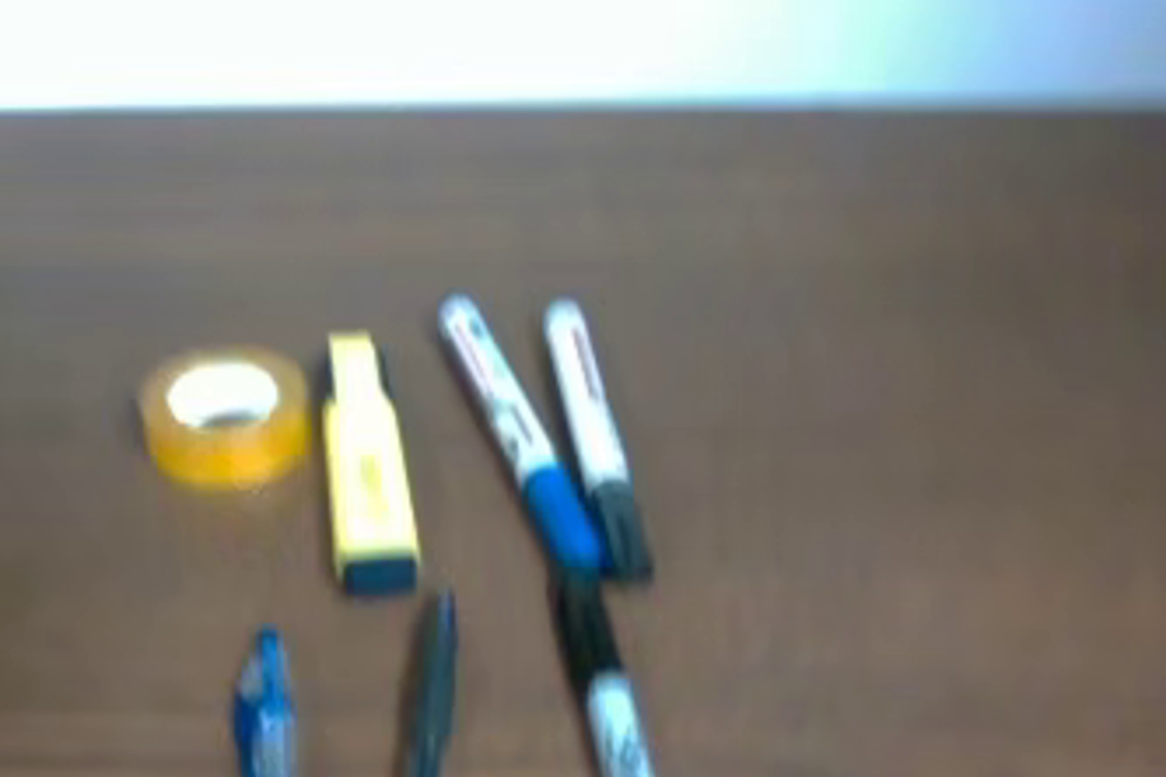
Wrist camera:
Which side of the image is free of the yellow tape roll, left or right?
right
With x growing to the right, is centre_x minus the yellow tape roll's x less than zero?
no
